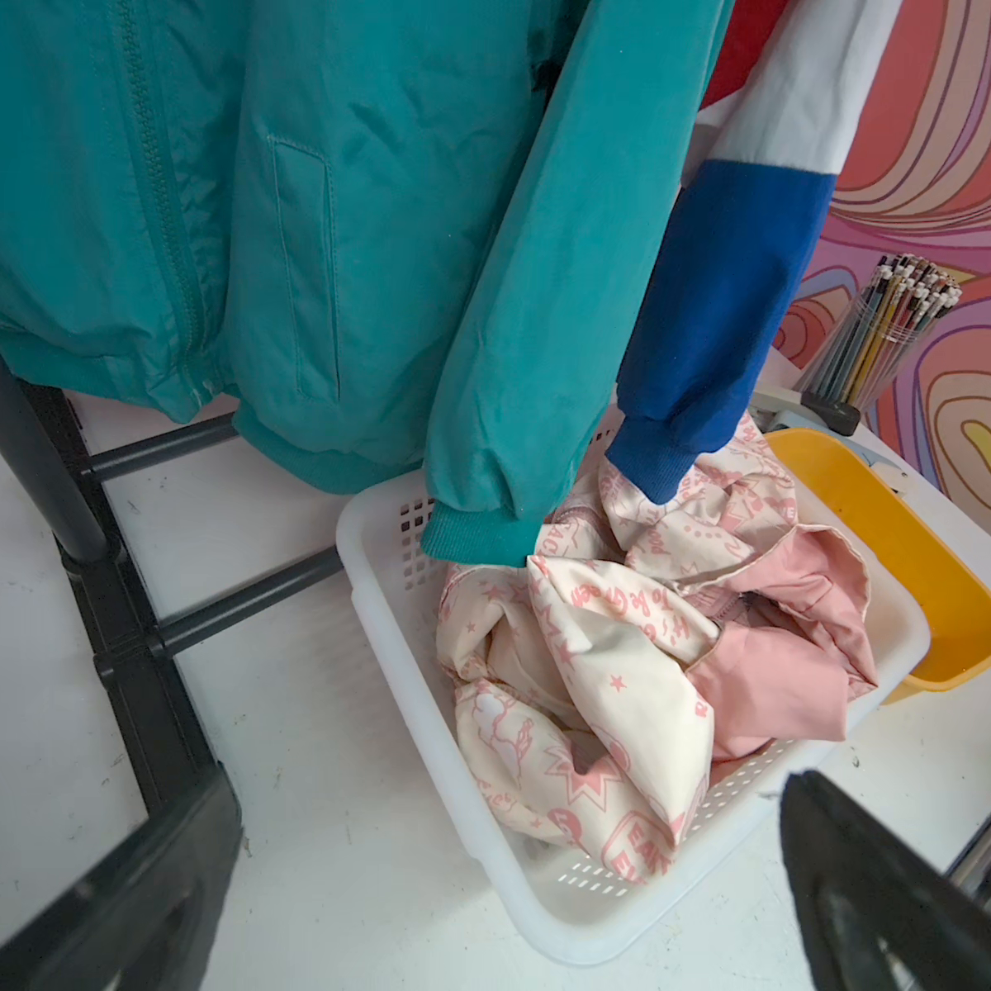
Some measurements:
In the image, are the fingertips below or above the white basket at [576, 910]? above
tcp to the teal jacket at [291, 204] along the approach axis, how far approx. 176 mm
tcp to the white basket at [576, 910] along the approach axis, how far approx. 78 mm
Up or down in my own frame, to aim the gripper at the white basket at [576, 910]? down
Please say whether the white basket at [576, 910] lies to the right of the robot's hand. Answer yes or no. yes
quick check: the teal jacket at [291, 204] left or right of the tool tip left
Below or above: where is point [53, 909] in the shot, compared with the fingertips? below
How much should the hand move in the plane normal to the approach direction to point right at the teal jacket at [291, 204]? left by 81 mm, up by 83 mm
